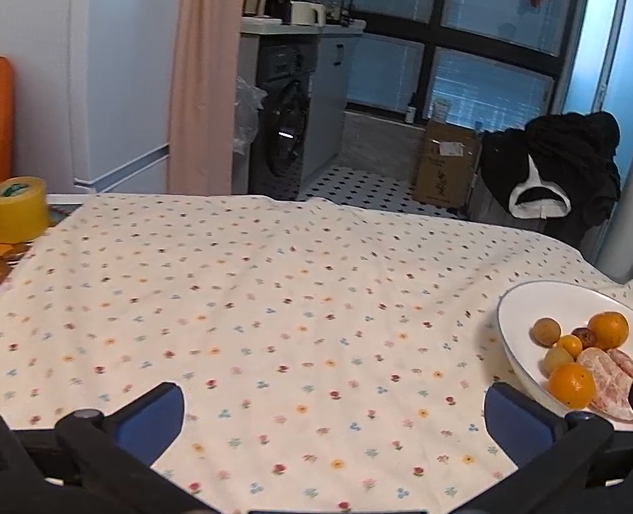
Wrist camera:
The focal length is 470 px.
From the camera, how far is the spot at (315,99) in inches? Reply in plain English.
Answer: About 87.2 inches.
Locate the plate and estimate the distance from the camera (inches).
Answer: (522,306), 15.7 inches
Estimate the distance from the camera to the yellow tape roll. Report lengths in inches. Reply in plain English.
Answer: It's about 16.8 inches away.
